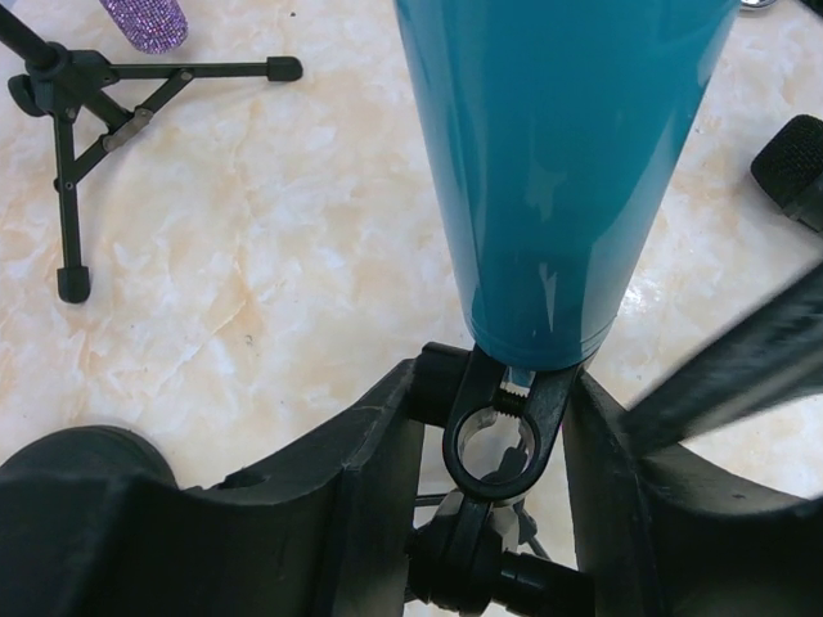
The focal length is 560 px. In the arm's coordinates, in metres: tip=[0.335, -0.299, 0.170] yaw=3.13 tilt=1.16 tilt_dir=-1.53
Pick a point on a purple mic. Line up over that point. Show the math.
Purple mic: at (154, 39)
Going straight down, the gripper lands at: (491, 380)
Offset right in the picture ≈ -0.216 m
Offset up in the picture ≈ 0.224 m
Picture right, in the arm's axes = (cos(yaw), sin(yaw)) = (cos(3.13), sin(3.13)) = (-1.000, 0.012)
Picture up, in the arm's axes = (-sin(yaw), cos(yaw)) = (-0.012, -1.000)
Move = offset right × picture right + offset up × picture up = -0.216 × (-1.000, 0.012) + 0.224 × (-0.012, -1.000) = (0.213, -0.227) m
Target = tip + move = (0.335, -0.299) + (0.213, -0.227) = (0.548, -0.526) m
Distance to move = √(0.213² + (-0.227)²) = 0.311 m
Lined up before the move (within 0.02 m)? 0.311 ≥ 0.02, so no
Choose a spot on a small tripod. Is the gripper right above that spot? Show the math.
Small tripod: at (67, 76)
Going straight down, the gripper lands at: (491, 380)
Offset right in the picture ≈ -0.236 m
Offset up in the picture ≈ 0.176 m
Picture right, in the arm's axes = (cos(yaw), sin(yaw)) = (cos(3.13), sin(3.13)) = (-1.000, 0.012)
Picture up, in the arm's axes = (-sin(yaw), cos(yaw)) = (-0.012, -1.000)
Move = offset right × picture right + offset up × picture up = -0.236 × (-1.000, 0.012) + 0.176 × (-0.012, -1.000) = (0.234, -0.179) m
Target = tip + move = (0.335, -0.299) + (0.234, -0.179) = (0.569, -0.478) m
Distance to move = √(0.234² + (-0.179)²) = 0.295 m
Lined up (within 0.02 m)? 0.295 ≥ 0.02, so no
